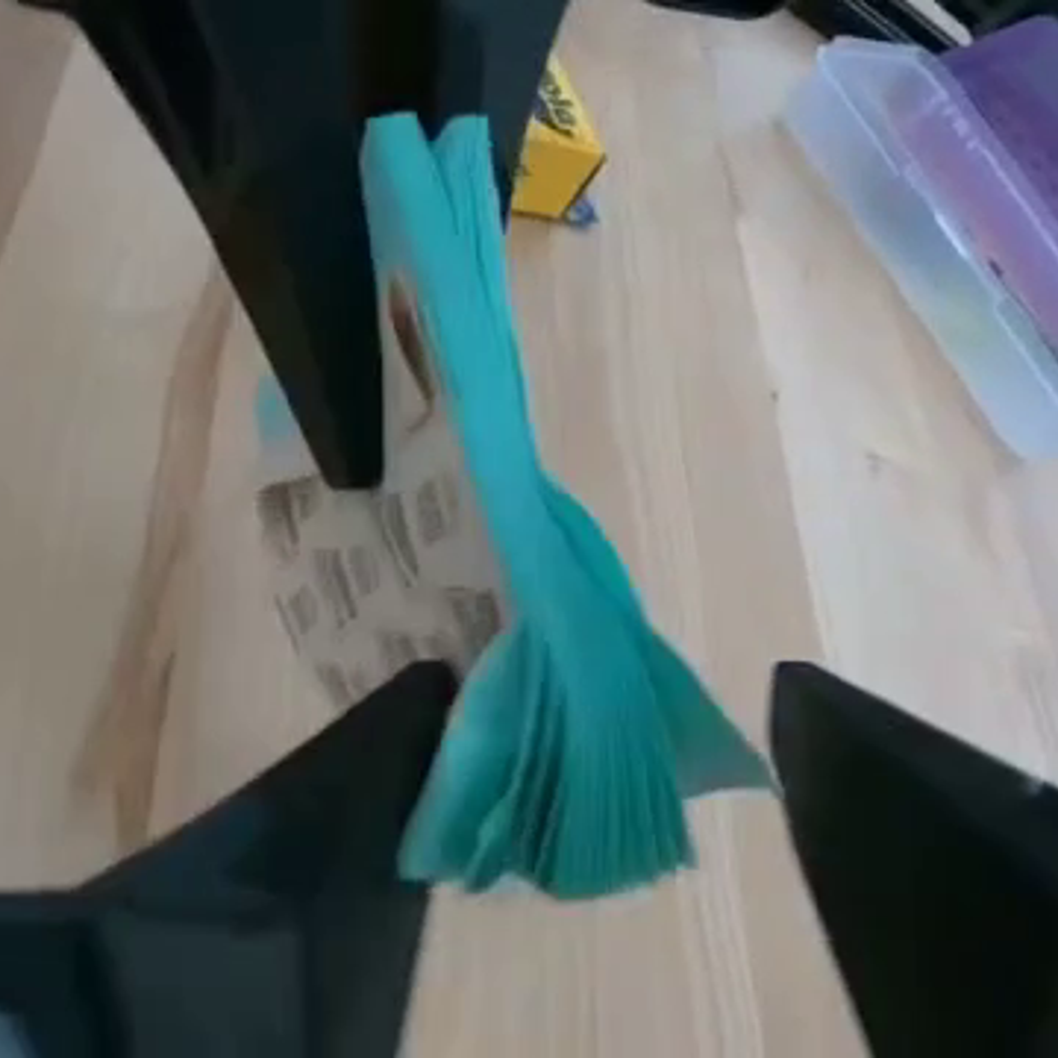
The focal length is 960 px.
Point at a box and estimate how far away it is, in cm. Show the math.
Pixel: (559, 160)
Edges: (548, 219), (575, 99)
Size in the image = √((575 − 548)² + (219 − 99)²) = 123 px
Real size ≈ 3.6 cm
Distance from the camera = focal length × real size ÷ size in the image = 960 × 3.6 ÷ 123 = 28.1 cm
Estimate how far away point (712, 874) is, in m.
0.226
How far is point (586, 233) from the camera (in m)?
0.315
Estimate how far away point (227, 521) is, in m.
0.196
